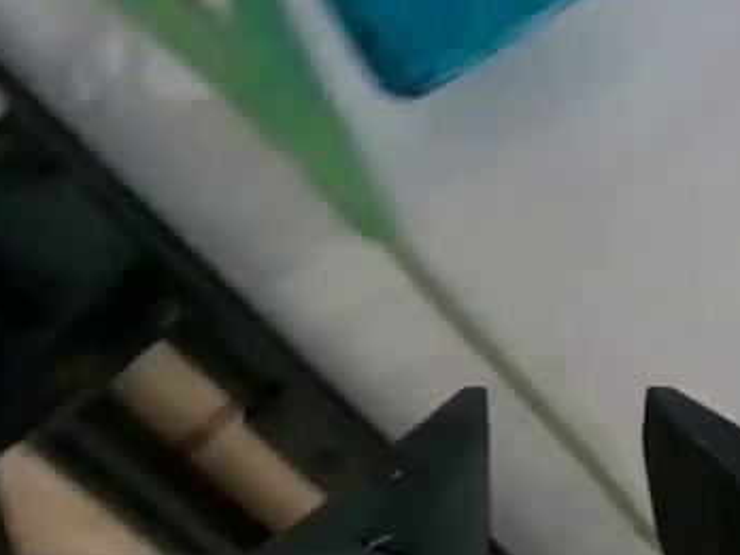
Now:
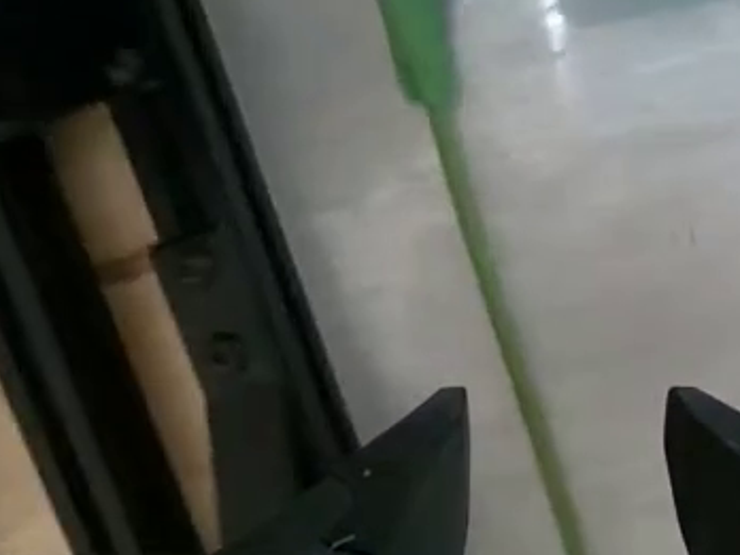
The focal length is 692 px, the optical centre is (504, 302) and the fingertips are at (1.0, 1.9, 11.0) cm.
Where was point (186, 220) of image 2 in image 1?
[260, 392]
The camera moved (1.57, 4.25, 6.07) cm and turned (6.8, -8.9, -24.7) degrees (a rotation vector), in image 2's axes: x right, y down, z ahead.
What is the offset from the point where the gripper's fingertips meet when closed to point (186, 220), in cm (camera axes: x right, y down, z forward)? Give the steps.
Match in image 1: (260, 392)
Lens distortion: small
Without the rotation = (260, 392) rotated by (-6.8, 8.9, 24.7) degrees = (338, 383)
Parallax in y = 383 - 220 = 163 px
Pixels from centre = 383 - 302 = 81 px
Depth = (focal length * move down - pixels from centre * move ahead) / parallax = (692 * 4.25 - 81 * 6.07) / 163 = (2941 - 491.67) / 163 = 2449.33 / 163 = 15.0 cm
Right of the camera = (x - centre x) * depth / focal length = (186 - 504) * 15.0 / 692 = -6.9 cm
Down from the camera = (y - centre y) * depth / focal length = (220 - 302) * 15.0 / 692 = -1.8 cm
Offset = (right, down, depth) - fingertips = (-6.9, -1.8, 15.0) - (1.0, 1.9, 11.0) = (-7.9, -3.7, 4.0) cm
Between the fingers? no
